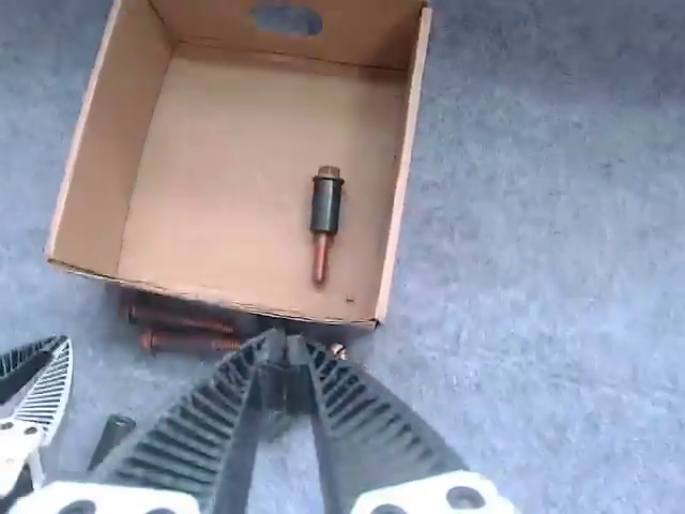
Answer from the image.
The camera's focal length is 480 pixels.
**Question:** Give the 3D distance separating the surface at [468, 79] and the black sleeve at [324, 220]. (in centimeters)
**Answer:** 14.2 centimeters

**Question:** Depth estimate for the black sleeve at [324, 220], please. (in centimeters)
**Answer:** 30.5 centimeters

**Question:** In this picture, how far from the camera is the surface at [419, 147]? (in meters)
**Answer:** 0.329 meters

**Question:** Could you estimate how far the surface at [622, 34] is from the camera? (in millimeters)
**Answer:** 333 millimeters

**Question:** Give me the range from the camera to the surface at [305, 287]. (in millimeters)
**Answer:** 313 millimeters

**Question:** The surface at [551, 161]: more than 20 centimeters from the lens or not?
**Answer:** yes

